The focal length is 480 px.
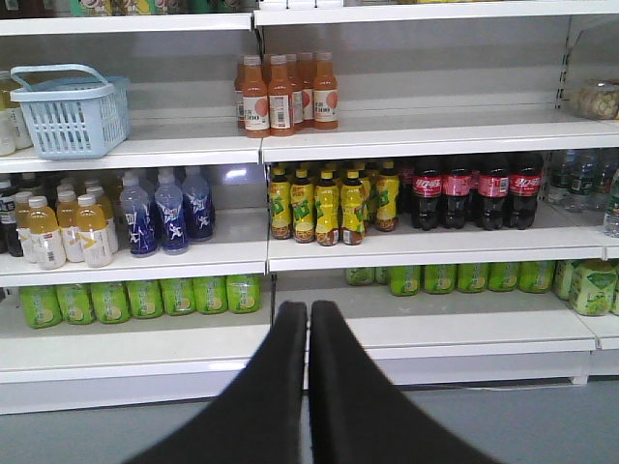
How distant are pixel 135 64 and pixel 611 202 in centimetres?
137.9

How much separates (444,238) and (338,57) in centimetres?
57.1

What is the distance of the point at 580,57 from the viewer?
1.409m

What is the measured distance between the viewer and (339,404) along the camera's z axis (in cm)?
7.5

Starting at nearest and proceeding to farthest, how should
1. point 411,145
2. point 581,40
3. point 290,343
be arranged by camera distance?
1. point 290,343
2. point 411,145
3. point 581,40

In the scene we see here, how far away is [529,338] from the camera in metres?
1.325

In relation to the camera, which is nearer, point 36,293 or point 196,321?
point 196,321

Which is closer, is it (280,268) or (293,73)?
(280,268)

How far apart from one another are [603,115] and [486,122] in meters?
0.293

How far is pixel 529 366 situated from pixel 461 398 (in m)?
0.215

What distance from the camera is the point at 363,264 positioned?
109.7 cm

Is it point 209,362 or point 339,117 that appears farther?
point 339,117

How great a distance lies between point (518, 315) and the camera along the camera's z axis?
1.419m

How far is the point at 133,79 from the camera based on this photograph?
141.0 cm

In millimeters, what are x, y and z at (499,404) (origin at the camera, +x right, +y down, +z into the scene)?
(527, 514, 1314)

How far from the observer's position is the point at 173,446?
6.1cm

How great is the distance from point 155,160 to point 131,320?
1.437ft

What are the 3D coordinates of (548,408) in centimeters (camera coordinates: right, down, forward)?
(65.4, 51.8, 129.6)

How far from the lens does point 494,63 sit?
142.0 centimetres

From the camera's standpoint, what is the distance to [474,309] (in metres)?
1.455

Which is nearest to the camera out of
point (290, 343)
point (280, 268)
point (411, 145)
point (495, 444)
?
point (290, 343)

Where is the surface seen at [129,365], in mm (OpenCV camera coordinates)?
(-420, 355, 1145)

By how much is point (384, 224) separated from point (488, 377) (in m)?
0.575
